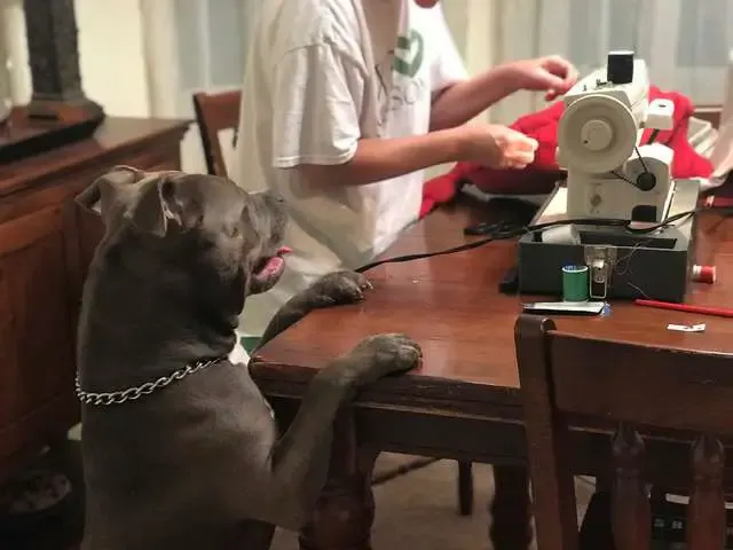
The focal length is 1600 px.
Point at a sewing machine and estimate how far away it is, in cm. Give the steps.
Position in the image: (613, 194)
Endpoints: (608, 297), (622, 52)
Span in the image = √((622 - 608)² + (297 - 52)²) = 245 px
Actual span ≈ 36.2 cm
Depth = focal length · actual span / span in the image = 1600 · 36.2 / 245 = 236.4 cm
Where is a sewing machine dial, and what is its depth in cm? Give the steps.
Position in the image: (597, 133)
Endpoints: (565, 162), (627, 108)
Span in the image = √((627 - 565)² + (162 - 108)²) = 82 px
Actual span ≈ 11.9 cm
Depth = focal length · actual span / span in the image = 1600 · 11.9 / 82 = 232.2 cm
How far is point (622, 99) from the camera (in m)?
2.327
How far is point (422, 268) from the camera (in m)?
2.548
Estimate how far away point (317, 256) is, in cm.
281.3
